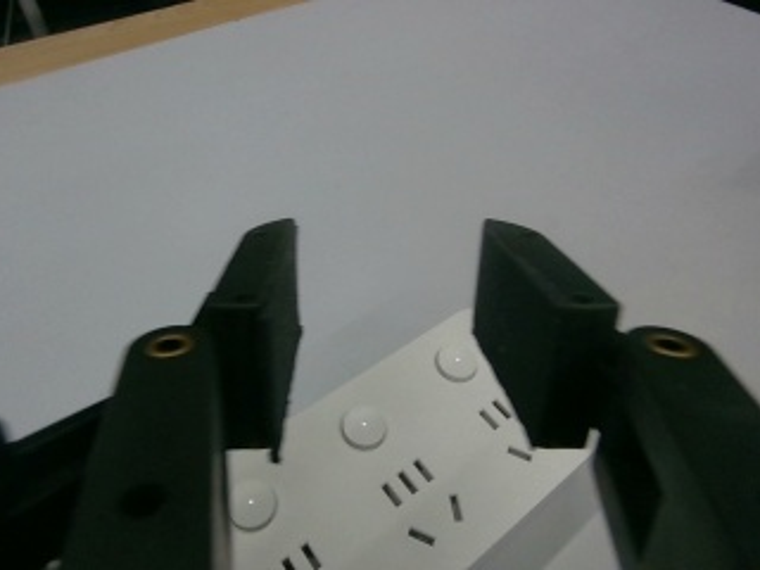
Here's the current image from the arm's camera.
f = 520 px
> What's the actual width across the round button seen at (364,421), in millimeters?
Somewhere near 14 mm.
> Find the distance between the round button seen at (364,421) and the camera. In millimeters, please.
It's about 169 mm away.
